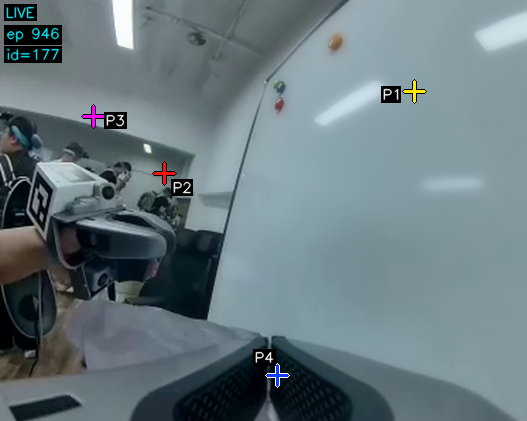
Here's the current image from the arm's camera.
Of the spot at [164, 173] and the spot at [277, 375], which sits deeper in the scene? spot at [164, 173]
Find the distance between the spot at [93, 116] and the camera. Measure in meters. 2.971
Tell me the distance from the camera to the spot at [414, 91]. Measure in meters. 0.152
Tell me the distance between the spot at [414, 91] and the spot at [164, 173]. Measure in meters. 4.601
